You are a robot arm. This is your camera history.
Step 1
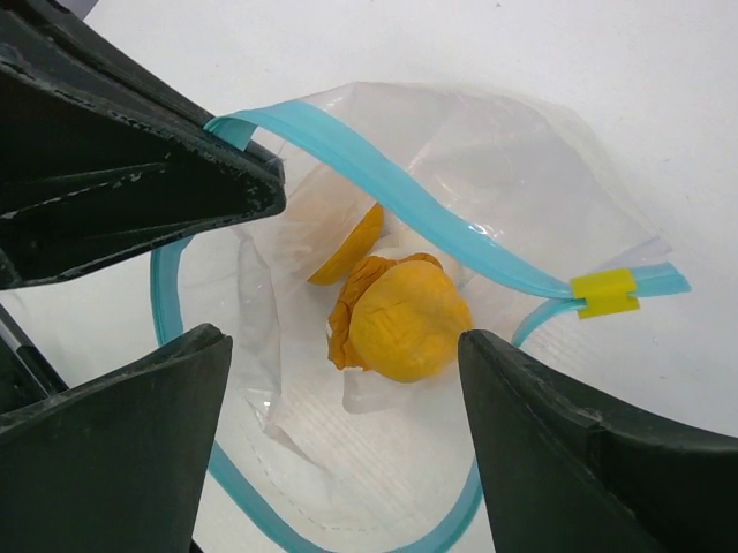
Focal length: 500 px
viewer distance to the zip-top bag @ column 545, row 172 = 35.3 centimetres.
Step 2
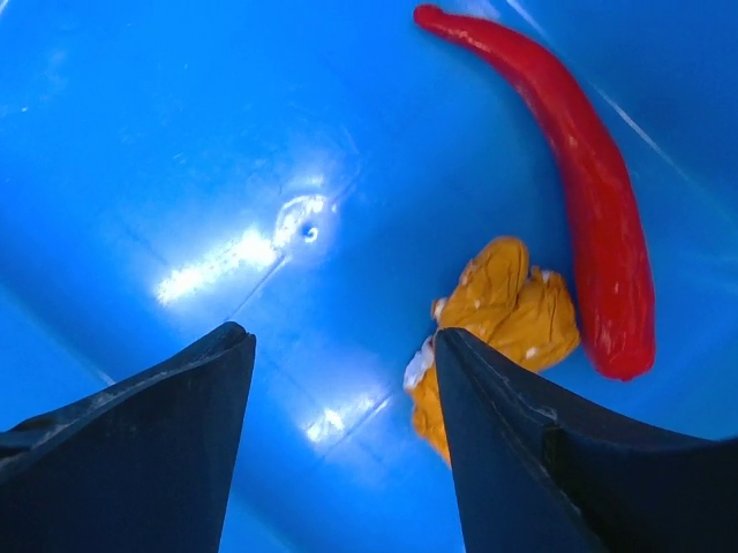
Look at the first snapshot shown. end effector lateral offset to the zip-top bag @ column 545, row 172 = 14.1 centimetres right.
